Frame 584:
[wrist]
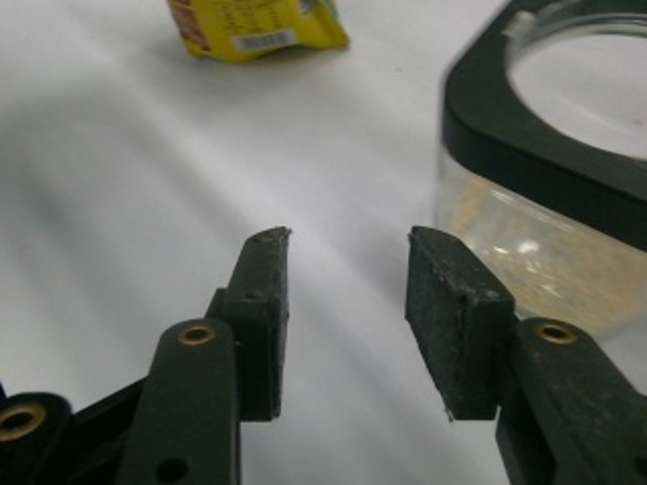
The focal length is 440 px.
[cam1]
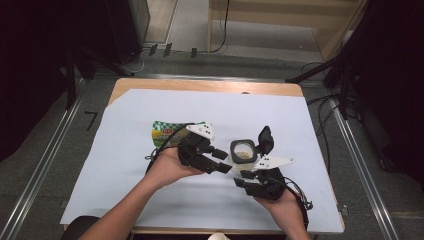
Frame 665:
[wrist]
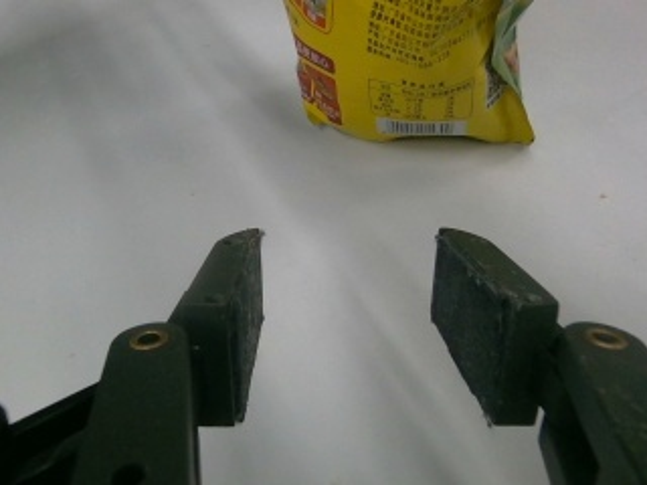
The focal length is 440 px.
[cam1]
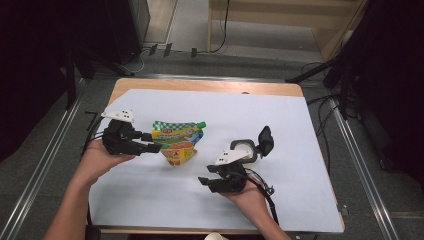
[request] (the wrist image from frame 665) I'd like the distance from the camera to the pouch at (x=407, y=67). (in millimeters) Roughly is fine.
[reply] 141 mm
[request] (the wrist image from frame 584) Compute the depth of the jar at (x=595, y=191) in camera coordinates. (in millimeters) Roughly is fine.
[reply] 90 mm
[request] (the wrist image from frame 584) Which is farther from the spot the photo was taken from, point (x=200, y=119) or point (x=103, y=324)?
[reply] point (x=200, y=119)
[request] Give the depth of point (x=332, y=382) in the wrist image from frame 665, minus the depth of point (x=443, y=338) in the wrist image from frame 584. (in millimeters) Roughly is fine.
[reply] 63 mm
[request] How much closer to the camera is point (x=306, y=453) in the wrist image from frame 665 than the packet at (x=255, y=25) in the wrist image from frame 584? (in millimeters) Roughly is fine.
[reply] 79 mm
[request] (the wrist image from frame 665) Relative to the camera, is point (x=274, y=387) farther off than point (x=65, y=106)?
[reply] no
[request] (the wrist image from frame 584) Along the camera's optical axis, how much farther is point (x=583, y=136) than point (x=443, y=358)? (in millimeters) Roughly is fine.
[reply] 104 mm
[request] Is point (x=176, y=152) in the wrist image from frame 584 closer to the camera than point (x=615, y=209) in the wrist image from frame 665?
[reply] no
